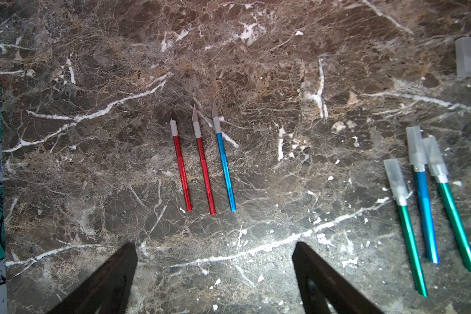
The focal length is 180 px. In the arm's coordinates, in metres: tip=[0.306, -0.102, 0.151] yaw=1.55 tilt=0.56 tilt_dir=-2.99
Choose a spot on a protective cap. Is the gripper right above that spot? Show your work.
Protective cap: pixel (392, 167)
Spot straight below the gripper: (225, 201)
Gap right in the image ≈ 0.192 m
Gap up in the image ≈ 0.040 m
Image right, in the arm's axes = (cos(yaw), sin(yaw)) = (cos(1.55), sin(1.55)) = (0.021, 1.000)
Image up, in the arm's axes = (-sin(yaw), cos(yaw)) = (-1.000, 0.021)
Move = gap right × image right + gap up × image up = 0.192 × (0.021, 1.000) + 0.040 × (-1.000, 0.021) = (-0.036, 0.193) m
Goal = tip + move = (0.306, -0.102) + (-0.036, 0.193) = (0.270, 0.091) m
Length of the move = √((-0.036)² + 0.193²) = 0.196 m
Lined up (within 0.02 m)? 0.196 ≥ 0.02, so no
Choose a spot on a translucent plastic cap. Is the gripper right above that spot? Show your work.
Translucent plastic cap: pixel (415, 145)
Spot straight below the gripper: (225, 201)
Gap right in the image ≈ 0.215 m
Gap up in the image ≈ 0.062 m
Image right, in the arm's axes = (cos(yaw), sin(yaw)) = (cos(1.55), sin(1.55)) = (0.021, 1.000)
Image up, in the arm's axes = (-sin(yaw), cos(yaw)) = (-1.000, 0.021)
Move = gap right × image right + gap up × image up = 0.215 × (0.021, 1.000) + 0.062 × (-1.000, 0.021) = (-0.057, 0.216) m
Goal = tip + move = (0.306, -0.102) + (-0.057, 0.216) = (0.249, 0.114) m
Length of the move = √((-0.057)² + 0.216²) = 0.223 m
Lined up (within 0.02 m)? 0.223 ≥ 0.02, so no
